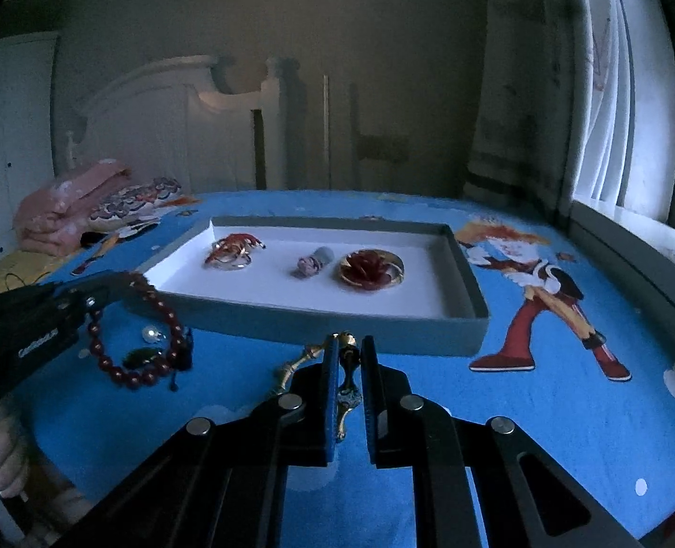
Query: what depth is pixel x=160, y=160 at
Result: approx. 105.9 centimetres
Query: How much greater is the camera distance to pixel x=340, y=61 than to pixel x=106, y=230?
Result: approx. 12.0 centimetres
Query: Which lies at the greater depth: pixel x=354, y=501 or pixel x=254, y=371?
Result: pixel x=254, y=371
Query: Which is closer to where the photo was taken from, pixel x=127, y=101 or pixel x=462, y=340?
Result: pixel x=462, y=340
